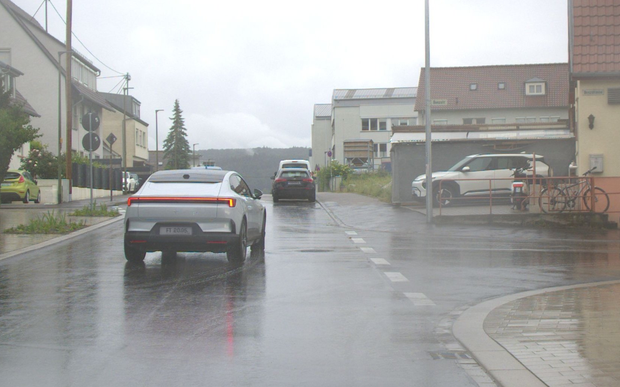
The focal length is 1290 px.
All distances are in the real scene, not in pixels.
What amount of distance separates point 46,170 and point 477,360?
5067 cm

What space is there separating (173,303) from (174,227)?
119 centimetres

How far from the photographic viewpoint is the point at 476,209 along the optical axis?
36.0m

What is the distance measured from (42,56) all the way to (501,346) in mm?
68725

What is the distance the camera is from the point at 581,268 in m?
31.6

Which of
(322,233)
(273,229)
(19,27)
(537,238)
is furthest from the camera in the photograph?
(19,27)

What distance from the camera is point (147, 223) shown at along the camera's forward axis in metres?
20.5

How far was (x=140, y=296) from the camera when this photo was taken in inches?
807

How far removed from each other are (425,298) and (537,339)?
4565 mm

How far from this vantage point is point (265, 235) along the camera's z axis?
896 inches

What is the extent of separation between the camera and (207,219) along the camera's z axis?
20348 millimetres

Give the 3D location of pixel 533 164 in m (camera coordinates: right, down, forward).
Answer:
(6.79, -0.88, 39.09)

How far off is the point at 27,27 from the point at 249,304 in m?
59.7

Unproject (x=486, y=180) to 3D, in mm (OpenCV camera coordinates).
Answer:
(4368, -330, 31846)

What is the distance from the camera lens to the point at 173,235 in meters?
20.2

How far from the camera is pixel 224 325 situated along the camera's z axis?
66.9ft

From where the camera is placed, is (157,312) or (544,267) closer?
(157,312)

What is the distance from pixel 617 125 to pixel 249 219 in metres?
14.7

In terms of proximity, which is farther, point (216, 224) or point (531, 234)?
point (531, 234)

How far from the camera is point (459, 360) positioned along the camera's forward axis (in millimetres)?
10457

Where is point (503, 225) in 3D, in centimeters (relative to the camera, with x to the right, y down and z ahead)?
(476, 80, 3171)

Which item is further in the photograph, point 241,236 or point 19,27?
point 19,27

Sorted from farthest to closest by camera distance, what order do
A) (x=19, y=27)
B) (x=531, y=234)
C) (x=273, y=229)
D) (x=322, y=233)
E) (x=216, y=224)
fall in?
(x=19, y=27) → (x=322, y=233) → (x=531, y=234) → (x=273, y=229) → (x=216, y=224)
